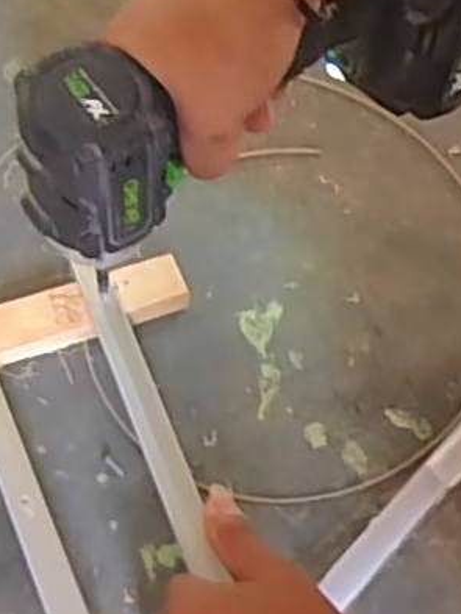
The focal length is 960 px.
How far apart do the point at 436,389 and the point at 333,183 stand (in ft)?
0.471

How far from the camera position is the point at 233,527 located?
0.451m

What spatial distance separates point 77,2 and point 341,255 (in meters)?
0.261

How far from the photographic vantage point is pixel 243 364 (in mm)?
543

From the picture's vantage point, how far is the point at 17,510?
1.531 feet

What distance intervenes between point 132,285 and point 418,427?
0.174 metres

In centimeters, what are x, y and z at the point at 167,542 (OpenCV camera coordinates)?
(-3.2, 11.9, 49.0)

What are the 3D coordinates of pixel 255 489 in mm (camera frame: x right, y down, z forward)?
(12, 95, 508)

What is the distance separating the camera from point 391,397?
21.19 inches

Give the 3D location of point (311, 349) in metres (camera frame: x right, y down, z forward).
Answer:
(0.045, 0.023, 0.549)

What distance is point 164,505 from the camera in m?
0.490

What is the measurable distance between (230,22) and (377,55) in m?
0.106

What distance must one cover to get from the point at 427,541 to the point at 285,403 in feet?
0.329

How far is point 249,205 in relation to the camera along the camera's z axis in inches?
23.18

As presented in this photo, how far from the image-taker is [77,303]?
0.526 metres

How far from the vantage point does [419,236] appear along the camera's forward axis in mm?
586

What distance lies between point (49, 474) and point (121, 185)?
18.1cm

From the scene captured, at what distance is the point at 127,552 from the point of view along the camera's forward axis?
486 mm
